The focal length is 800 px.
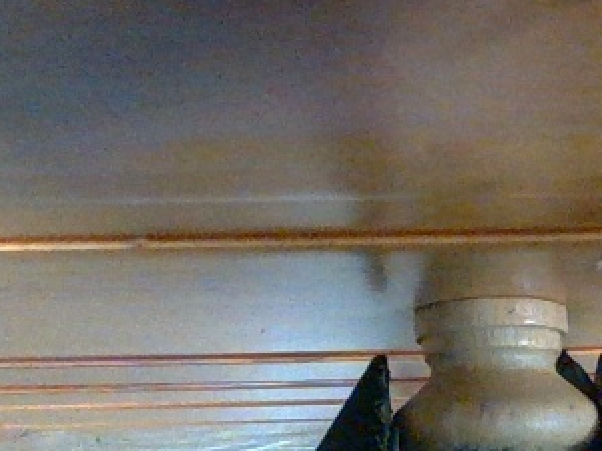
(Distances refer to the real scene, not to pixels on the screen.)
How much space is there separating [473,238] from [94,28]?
0.132 ft

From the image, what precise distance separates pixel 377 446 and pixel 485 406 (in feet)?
0.044

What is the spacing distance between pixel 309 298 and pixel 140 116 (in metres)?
0.038

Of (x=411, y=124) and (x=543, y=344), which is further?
(x=543, y=344)

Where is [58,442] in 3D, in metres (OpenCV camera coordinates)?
(-0.120, 0.108, 0.420)

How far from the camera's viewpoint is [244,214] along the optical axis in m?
0.071

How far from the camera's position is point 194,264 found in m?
0.081

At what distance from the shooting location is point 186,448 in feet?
1.348

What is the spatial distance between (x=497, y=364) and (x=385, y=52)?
47 millimetres

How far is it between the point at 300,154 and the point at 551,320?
4.2 cm

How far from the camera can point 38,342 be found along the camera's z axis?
11.3cm

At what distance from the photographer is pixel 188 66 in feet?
0.178

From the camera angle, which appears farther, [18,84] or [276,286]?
[276,286]

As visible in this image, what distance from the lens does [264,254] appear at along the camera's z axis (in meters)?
0.079

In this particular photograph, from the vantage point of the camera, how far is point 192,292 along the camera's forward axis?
0.293ft

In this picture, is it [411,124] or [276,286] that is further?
[276,286]

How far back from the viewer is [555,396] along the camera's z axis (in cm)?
8.3

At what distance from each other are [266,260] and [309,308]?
0.062ft

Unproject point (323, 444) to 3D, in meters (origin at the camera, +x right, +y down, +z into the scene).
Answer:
(0.002, 0.021, 0.078)

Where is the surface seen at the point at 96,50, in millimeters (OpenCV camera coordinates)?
(-13, -11, 53)

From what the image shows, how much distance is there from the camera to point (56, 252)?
0.078 metres
